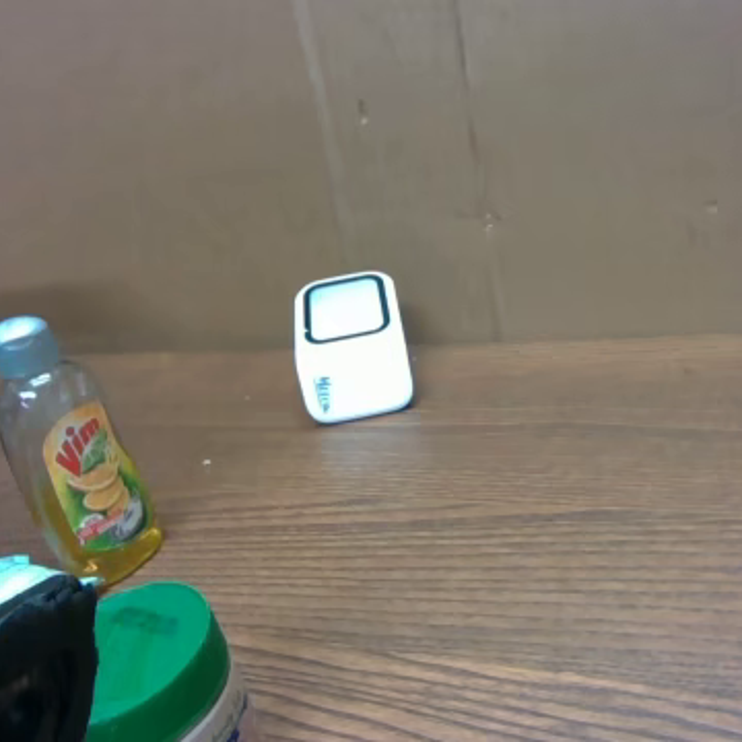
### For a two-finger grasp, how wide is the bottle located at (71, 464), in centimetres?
It measures about 6.3cm.

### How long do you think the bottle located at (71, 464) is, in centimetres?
I'd say 16.6cm.

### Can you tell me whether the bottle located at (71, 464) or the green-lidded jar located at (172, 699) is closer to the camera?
The green-lidded jar is in front.

